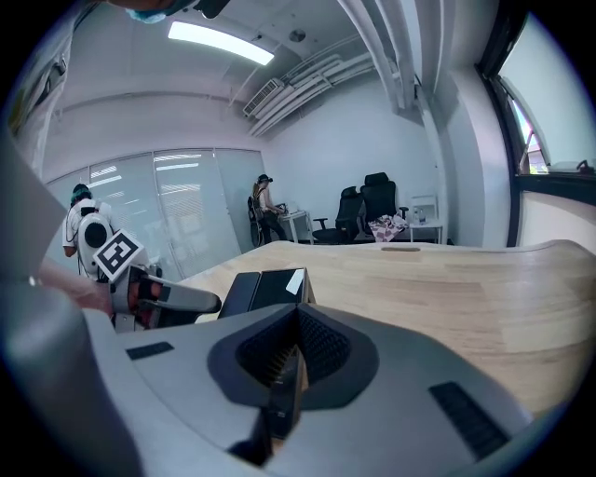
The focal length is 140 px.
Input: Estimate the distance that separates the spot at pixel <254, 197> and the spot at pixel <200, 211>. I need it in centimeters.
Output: around 101.7 centimeters
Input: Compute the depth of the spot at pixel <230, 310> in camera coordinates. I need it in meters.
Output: around 0.161 meters
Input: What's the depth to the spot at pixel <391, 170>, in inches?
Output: around 68.0 inches
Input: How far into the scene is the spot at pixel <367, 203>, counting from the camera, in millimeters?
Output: around 1950 millimeters
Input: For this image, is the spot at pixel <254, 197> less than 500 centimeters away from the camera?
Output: yep
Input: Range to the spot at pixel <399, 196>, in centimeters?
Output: around 176.3 centimeters
